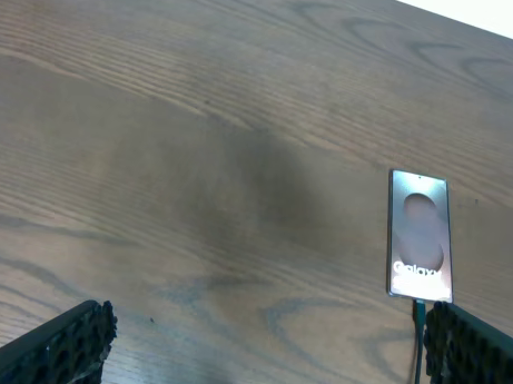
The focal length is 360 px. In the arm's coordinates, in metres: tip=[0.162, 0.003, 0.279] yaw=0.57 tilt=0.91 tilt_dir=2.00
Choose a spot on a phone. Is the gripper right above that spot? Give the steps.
Phone: at (420, 232)
Spot straight below the gripper: (217, 352)
Offset right in the picture ≈ 0.236 m
Offset up in the picture ≈ 0.139 m
Picture right, in the arm's axes = (cos(yaw), sin(yaw)) = (cos(0.57), sin(0.57)) = (0.842, 0.540)
Picture up, in the arm's axes = (-sin(yaw), cos(yaw)) = (-0.540, 0.842)
Move = offset right * picture right + offset up * picture up = 0.236 * (0.842, 0.540) + 0.139 * (-0.540, 0.842) = (0.124, 0.244) m
Goal = tip + move = (0.162, 0.003) + (0.124, 0.244) = (0.286, 0.247) m
Distance to move = sqrt(0.124^2 + 0.244^2) = 0.274 m
Lined up (within 0.02 m)? 0.274 >= 0.02, so no
